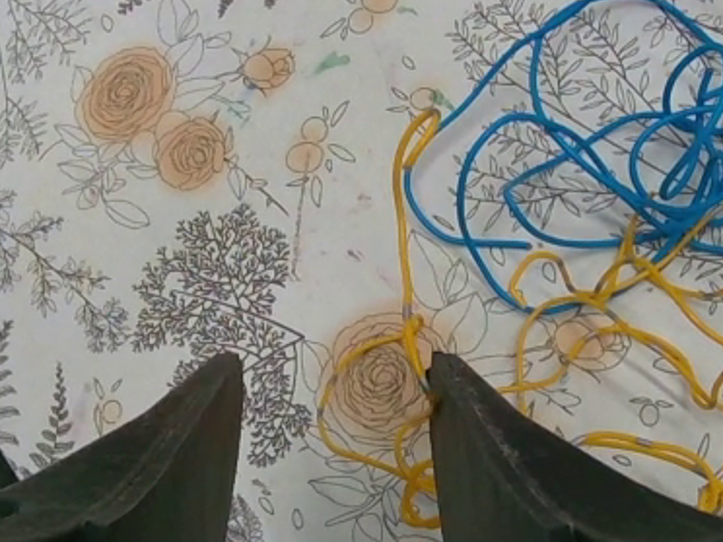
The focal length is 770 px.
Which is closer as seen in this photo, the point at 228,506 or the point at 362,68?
the point at 228,506

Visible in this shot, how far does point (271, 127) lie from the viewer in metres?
0.255

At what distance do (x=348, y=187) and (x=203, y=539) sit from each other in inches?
5.83

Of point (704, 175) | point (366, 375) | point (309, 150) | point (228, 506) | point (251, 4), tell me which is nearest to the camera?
point (228, 506)

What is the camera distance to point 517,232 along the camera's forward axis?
219 mm

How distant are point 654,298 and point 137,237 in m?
0.164

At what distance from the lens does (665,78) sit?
0.220m

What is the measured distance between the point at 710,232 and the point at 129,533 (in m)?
0.178

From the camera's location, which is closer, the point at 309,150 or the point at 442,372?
the point at 442,372

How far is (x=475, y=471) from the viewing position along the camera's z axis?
9.9 centimetres

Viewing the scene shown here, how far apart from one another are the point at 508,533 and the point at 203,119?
21.3cm

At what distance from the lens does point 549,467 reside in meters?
0.090

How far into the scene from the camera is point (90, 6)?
0.976 feet

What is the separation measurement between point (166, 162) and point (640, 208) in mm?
155

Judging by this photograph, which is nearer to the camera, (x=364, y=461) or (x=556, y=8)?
(x=364, y=461)

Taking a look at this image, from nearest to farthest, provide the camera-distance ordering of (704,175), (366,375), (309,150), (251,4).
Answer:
(704,175), (366,375), (309,150), (251,4)

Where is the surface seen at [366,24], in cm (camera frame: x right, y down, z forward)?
(0.1, -8.3, 25.6)

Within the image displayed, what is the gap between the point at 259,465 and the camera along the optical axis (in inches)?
8.68

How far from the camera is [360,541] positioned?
206 millimetres

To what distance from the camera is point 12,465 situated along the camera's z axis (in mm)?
245

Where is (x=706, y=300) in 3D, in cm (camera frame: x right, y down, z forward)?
(8.9, 0.8, 19.9)

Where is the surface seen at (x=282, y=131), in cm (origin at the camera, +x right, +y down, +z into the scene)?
(-2.6, -4.6, 25.3)

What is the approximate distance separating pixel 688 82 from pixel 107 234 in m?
0.190
